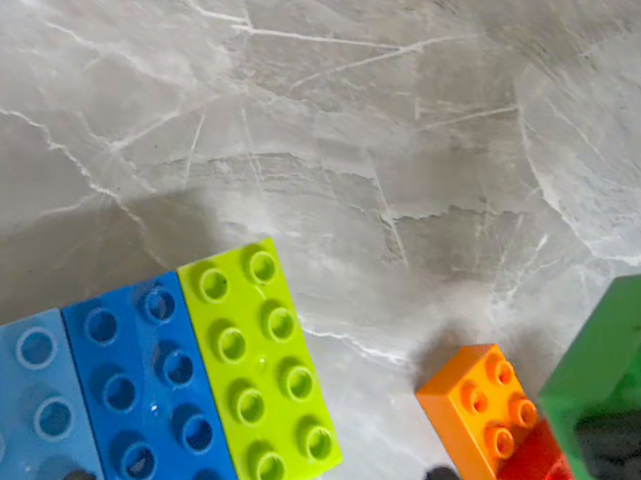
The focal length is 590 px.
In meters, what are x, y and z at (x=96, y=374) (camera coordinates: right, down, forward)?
(-0.057, 0.031, 0.149)

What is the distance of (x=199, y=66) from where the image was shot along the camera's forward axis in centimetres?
22.2

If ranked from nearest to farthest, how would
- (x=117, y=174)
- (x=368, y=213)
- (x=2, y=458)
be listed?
(x=2, y=458) < (x=117, y=174) < (x=368, y=213)

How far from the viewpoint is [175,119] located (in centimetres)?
21.3

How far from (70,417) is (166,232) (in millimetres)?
77

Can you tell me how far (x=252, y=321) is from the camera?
17.3 centimetres

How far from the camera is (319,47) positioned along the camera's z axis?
0.253 meters

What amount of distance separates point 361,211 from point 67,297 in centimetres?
11.9

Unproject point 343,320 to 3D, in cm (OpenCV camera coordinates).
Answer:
(0.7, 2.8, 23.4)

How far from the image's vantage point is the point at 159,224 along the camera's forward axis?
20.4cm

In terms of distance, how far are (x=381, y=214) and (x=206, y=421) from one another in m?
0.122

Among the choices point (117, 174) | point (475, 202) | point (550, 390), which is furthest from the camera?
point (475, 202)

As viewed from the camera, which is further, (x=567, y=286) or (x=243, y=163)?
(x=567, y=286)

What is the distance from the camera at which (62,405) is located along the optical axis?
14.3 centimetres

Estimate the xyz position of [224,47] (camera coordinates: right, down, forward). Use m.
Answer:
(-0.039, -0.073, 0.229)

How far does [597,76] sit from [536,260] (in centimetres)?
12.3

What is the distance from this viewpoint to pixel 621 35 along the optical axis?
1.207 feet

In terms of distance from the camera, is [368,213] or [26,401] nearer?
[26,401]

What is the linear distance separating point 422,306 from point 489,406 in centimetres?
4.2

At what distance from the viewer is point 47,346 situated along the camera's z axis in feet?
0.473

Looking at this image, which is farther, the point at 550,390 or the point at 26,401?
the point at 550,390

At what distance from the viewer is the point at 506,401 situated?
241 millimetres

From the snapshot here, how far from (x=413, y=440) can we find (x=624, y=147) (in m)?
0.207
